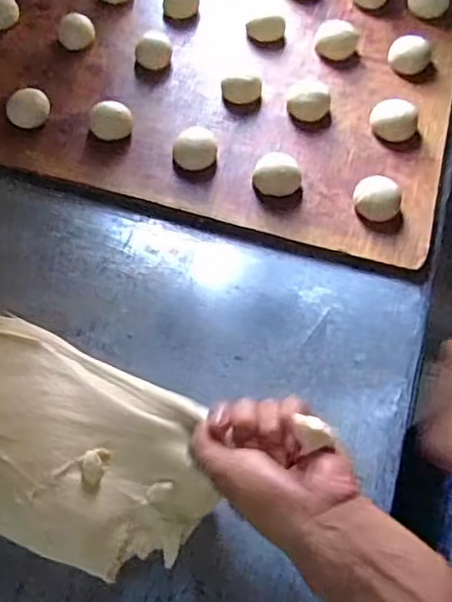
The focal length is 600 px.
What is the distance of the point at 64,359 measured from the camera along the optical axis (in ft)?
1.589

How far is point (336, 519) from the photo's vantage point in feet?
1.160

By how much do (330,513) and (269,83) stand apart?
469mm

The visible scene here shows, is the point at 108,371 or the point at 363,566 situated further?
the point at 108,371

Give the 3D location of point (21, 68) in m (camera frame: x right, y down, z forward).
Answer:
(-0.233, -0.265, 0.659)

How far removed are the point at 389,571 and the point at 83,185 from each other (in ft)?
1.392

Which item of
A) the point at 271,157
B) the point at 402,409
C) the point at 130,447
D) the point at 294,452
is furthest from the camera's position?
the point at 271,157

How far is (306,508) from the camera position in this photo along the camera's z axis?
35.4cm

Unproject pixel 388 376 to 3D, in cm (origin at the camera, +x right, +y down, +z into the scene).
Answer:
(13.4, 6.3, 51.7)

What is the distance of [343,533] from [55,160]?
1.444ft

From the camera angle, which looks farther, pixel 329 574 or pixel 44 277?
pixel 44 277

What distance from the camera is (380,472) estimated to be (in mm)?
475

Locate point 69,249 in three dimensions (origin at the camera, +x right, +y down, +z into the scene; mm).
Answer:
(-149, -49, 558)

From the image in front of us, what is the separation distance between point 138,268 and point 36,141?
0.186 meters

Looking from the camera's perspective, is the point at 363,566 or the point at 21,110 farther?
the point at 21,110

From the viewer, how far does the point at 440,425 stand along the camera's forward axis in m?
0.306

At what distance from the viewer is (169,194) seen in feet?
1.916

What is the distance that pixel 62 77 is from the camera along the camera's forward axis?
26.04 inches

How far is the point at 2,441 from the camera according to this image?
43.6cm

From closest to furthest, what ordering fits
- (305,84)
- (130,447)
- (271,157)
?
1. (130,447)
2. (271,157)
3. (305,84)

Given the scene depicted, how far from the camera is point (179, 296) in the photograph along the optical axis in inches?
21.31

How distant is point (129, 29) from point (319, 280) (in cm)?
37.9

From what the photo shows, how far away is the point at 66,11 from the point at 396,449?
597 mm
